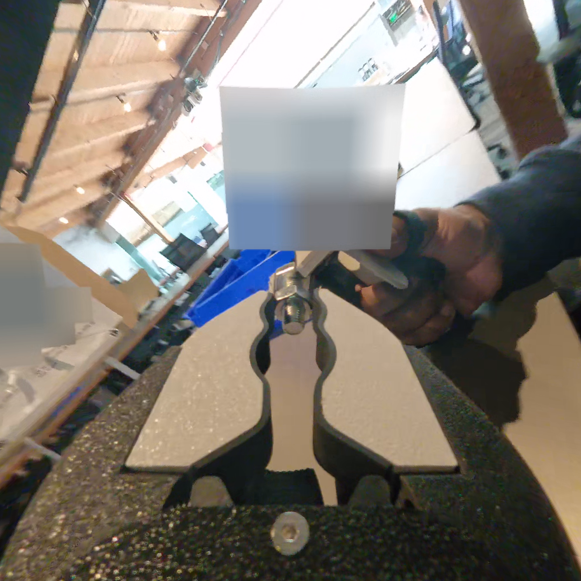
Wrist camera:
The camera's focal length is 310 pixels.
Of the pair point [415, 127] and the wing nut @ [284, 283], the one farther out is point [415, 127].
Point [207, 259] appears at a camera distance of 2639 millimetres.
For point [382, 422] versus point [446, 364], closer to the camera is point [382, 422].
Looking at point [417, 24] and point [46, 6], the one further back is point [417, 24].
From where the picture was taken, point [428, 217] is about 201 millimetres away.
